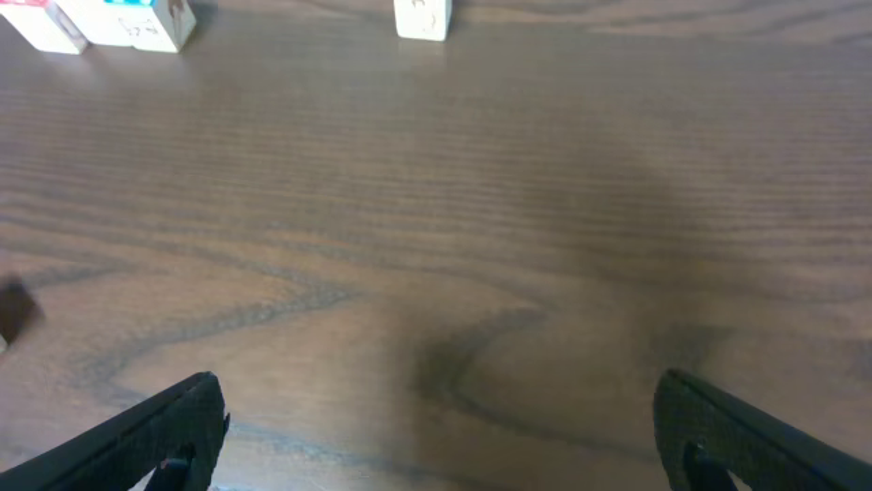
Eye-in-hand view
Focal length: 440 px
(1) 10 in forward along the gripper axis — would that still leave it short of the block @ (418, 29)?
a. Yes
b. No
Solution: b
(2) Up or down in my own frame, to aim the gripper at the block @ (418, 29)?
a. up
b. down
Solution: a
